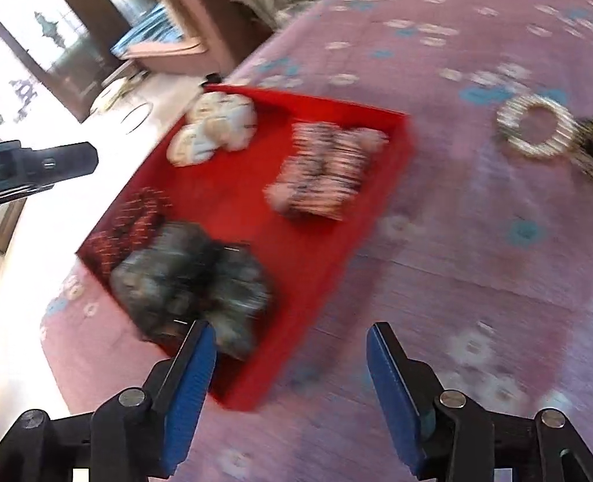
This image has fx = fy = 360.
estimated depth of the surface at column 120, row 361:
260 millimeters
the surface at column 406, row 173 vs the surface at column 456, row 222 depth delta:
35 millimeters
the surface at column 18, row 266 / the surface at column 456, row 222 distance:
2784 millimeters
depth offset the surface at column 18, row 266 relative to the surface at column 335, row 326:
1791 millimeters
distance from camera to the surface at column 36, row 223:
2184 millimeters
